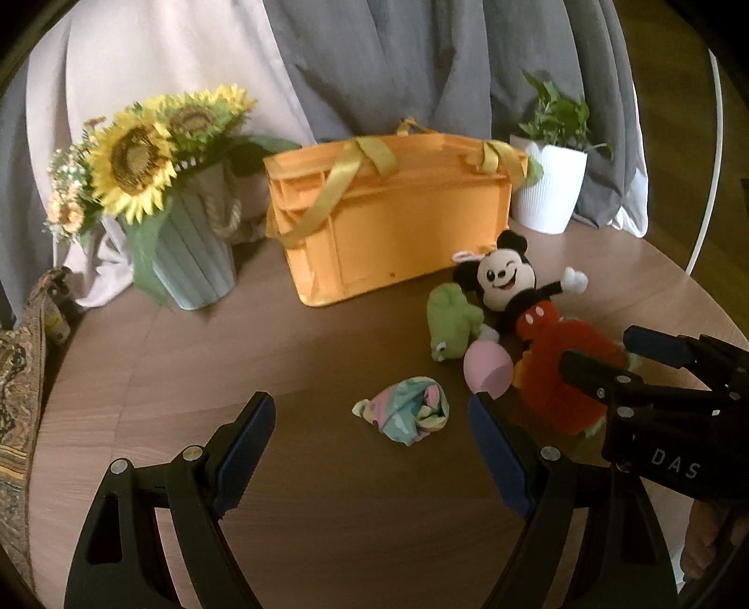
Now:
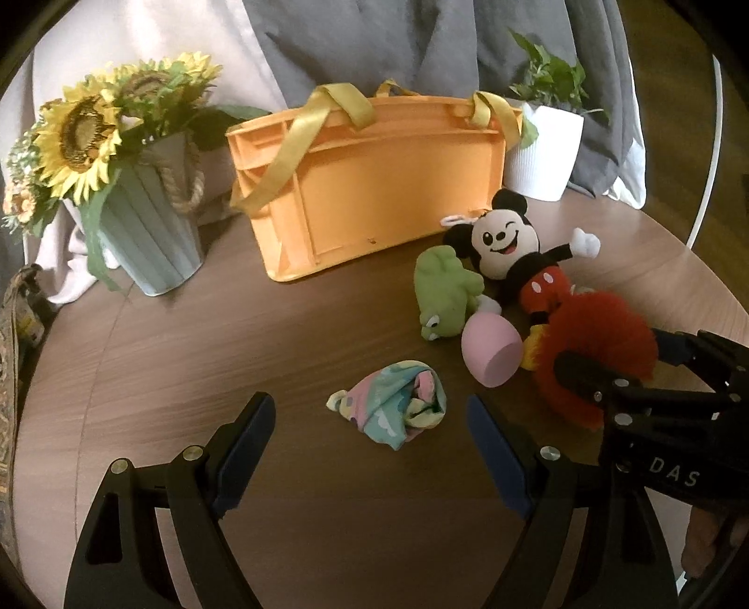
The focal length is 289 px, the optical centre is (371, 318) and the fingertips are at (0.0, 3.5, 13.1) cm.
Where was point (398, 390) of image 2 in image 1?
[411, 398]
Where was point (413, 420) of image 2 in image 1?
[422, 422]
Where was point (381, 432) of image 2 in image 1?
[397, 431]
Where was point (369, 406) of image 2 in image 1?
[388, 411]
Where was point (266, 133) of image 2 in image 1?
[306, 179]
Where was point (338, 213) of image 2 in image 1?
[364, 249]
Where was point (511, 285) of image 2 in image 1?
[509, 316]
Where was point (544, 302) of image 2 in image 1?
[535, 332]
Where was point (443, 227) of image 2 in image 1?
[454, 262]
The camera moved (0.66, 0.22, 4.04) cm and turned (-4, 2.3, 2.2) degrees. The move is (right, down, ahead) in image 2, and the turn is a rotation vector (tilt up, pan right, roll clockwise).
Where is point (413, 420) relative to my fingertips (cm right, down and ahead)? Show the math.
Same point in image 1: (422, 422)
Lens distortion: too large to triangulate
Depth ≈ 12.3 cm
Right of the camera ≈ 1.9 cm
Down from the camera ≈ 4.6 cm
From the fingertips = (right, down, depth) − fingertips = (1.9, 4.6, 12.3) − (0.0, 3.5, 13.1) = (1.9, 1.1, -0.8) cm
Would closing now pinch that exact spot? yes
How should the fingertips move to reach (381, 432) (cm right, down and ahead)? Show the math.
Same point in image 1: (397, 431)
Lens distortion: small
With the camera's turn undone = (397, 431) rotated by (4, -2.3, -2.2) degrees = (389, 407)
Disparity in y = 407 − 432 = -25 px
Pixels from centre = 407 − 318 = 89 px
Depth = (focal length × move down − pixels from centre × move ahead) ÷ disparity = (289 × 0.22 − 89 × 4.04) ÷ (-25) = (63.58 − 359.56) ÷ (-25) = -295.98 ÷ (-25) = 11.8 cm
Right of the camera ≈ 0.5 cm
Down from the camera ≈ 5.0 cm
From the fingertips = (right, down, depth) − fingertips = (0.5, 5.0, 11.8) − (0.0, 3.5, 13.1) = (0.5, 1.5, -1.3) cm
Would closing now pinch that exact spot? maybe
